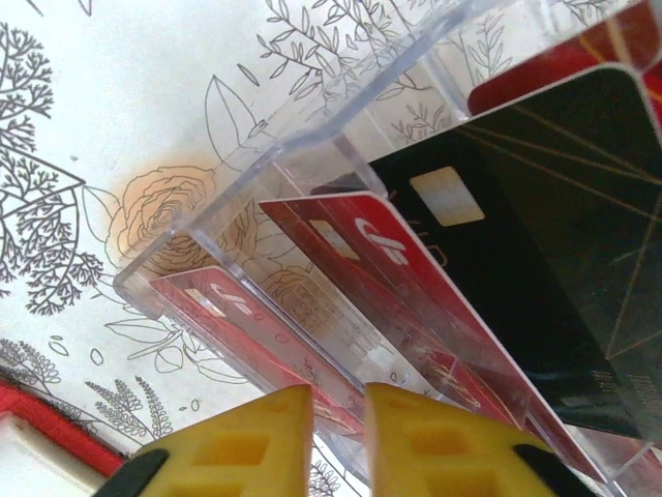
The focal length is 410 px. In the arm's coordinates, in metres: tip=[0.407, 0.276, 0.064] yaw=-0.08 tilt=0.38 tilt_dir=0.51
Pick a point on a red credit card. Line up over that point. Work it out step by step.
Red credit card: pixel (355, 235)
Going straight down, the gripper lands at: (293, 323)
Error right in the picture ≈ -0.001 m
Error up in the picture ≈ 0.042 m
Picture right, in the arm's axes = (cos(yaw), sin(yaw)) = (cos(-0.08), sin(-0.08)) = (0.997, -0.080)
Picture up, in the arm's axes = (-sin(yaw), cos(yaw)) = (0.080, 0.997)
Move = error right · picture right + error up · picture up = -0.001 · (0.997, -0.080) + 0.042 · (0.080, 0.997) = (0.002, 0.042) m
Goal = tip + move = (0.407, 0.276) + (0.002, 0.042) = (0.409, 0.318) m
Length of the move = √(0.002² + 0.042²) = 0.042 m
Lined up before moving (within 0.02 m)? 0.042 ≥ 0.02, so no
